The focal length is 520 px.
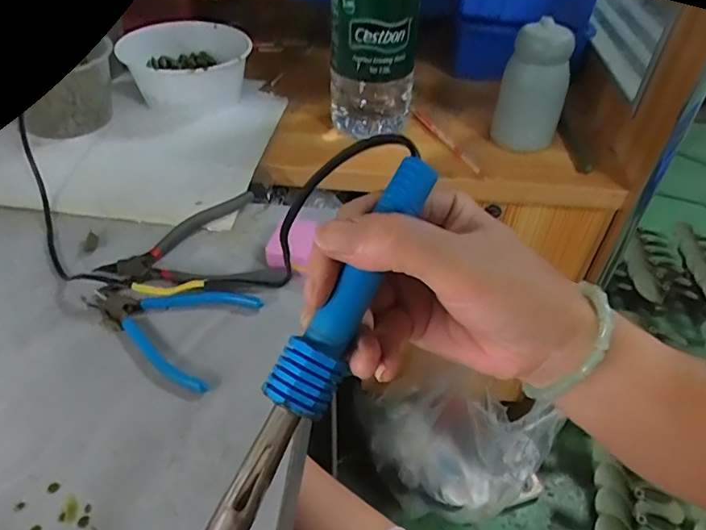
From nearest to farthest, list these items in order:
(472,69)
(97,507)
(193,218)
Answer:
(97,507) → (193,218) → (472,69)

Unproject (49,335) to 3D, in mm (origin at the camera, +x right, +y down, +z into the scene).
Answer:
(-259, 61, 452)

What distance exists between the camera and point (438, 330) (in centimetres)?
25.3

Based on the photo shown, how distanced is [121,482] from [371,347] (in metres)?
0.257

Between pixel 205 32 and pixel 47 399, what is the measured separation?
1.934ft

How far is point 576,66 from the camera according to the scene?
3.262 ft

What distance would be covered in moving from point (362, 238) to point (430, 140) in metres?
0.564

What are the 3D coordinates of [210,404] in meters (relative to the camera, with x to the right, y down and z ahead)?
(-0.109, 0.107, 0.400)

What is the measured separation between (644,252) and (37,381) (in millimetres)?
1613

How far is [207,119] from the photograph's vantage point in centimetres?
71.1

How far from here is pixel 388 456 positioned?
0.919 metres

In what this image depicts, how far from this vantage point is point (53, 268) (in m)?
0.512

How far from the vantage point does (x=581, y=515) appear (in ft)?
3.504

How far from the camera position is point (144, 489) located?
356 millimetres

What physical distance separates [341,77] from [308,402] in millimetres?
559

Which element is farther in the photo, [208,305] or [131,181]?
[131,181]

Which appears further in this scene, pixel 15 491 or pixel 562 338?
pixel 15 491

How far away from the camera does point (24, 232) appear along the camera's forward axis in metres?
0.553

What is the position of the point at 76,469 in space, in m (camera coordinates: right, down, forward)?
(-0.191, 0.142, 0.365)

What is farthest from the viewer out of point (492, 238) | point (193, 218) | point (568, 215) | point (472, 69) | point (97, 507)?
point (472, 69)

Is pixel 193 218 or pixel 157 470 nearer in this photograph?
pixel 157 470

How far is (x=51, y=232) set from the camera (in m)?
0.553

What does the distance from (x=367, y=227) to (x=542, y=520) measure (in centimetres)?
108.0
